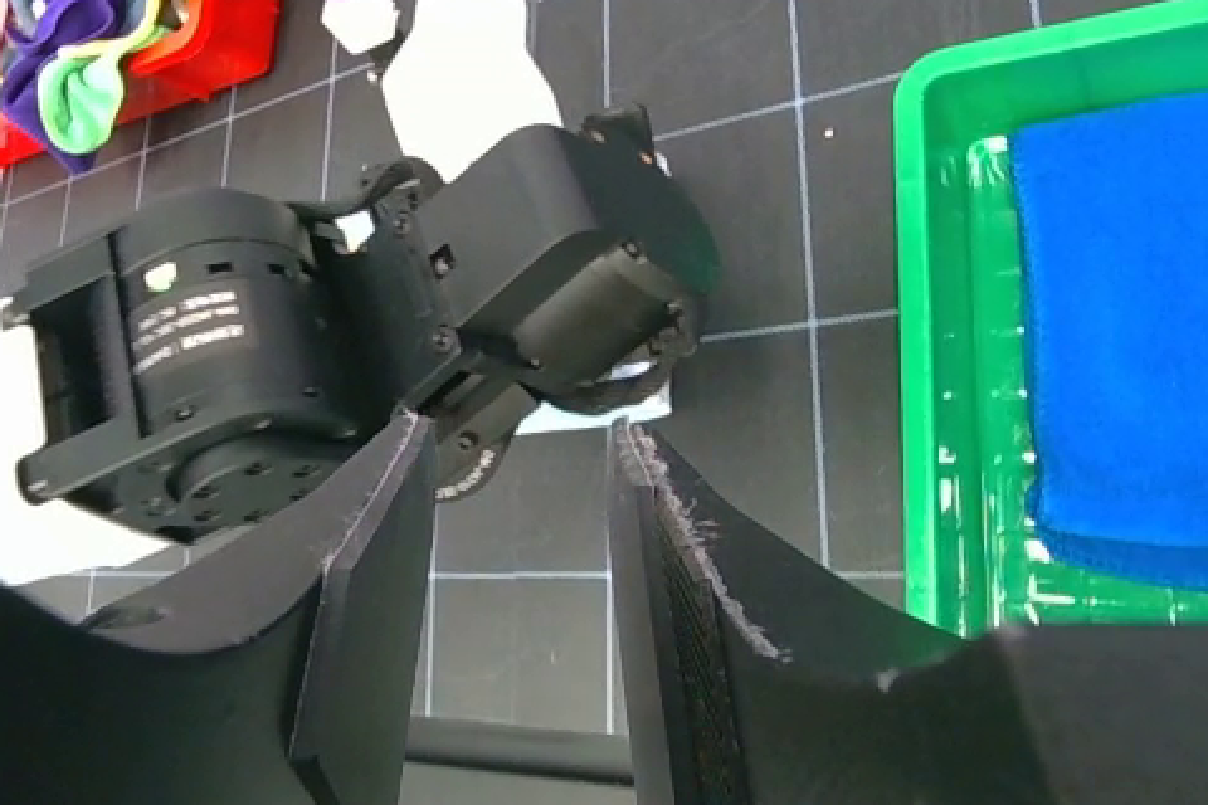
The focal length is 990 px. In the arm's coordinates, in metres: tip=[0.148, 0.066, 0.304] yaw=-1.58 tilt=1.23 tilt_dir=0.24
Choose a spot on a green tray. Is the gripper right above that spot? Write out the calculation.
Green tray: at (980, 574)
Where the gripper would land: (923, 534)
Error right in the picture: about 0.007 m
Error up in the picture: about -0.013 m
Picture right, in the arm's axes = (cos(yaw), sin(yaw)) = (cos(-1.58), sin(-1.58)) = (-0.009, -1.000)
Picture up, in the arm's axes = (-sin(yaw), cos(yaw)) = (1.000, -0.009)
Move = error right * picture right + error up * picture up = 0.007 * (-0.009, -1.000) + (-0.013) * (1.000, -0.009) = (-0.013, -0.007) m
Goal = tip + move = (0.148, 0.066) + (-0.013, -0.007) = (0.135, 0.059) m
Distance to move = sqrt((-0.013)^2 + (-0.007)^2) = 0.015 m
Lined up (within 0.02 m)? 0.015 < 0.02, so yes
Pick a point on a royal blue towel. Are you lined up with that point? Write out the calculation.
Royal blue towel: at (1176, 217)
Where the gripper would land: (923, 534)
Error right in the picture: about 0.088 m
Error up in the picture: about 0.108 m
Picture right, in the arm's axes = (cos(yaw), sin(yaw)) = (cos(-1.58), sin(-1.58)) = (-0.009, -1.000)
Picture up, in the arm's axes = (-sin(yaw), cos(yaw)) = (1.000, -0.009)
Move = error right * picture right + error up * picture up = 0.088 * (-0.009, -1.000) + 0.108 * (1.000, -0.009) = (0.107, -0.089) m
Goal = tip + move = (0.148, 0.066) + (0.107, -0.089) = (0.255, -0.023) m
Distance to move = sqrt(0.107^2 + (-0.089)^2) = 0.139 m
Lined up (within 0.02 m)? 0.139 >= 0.02, so no
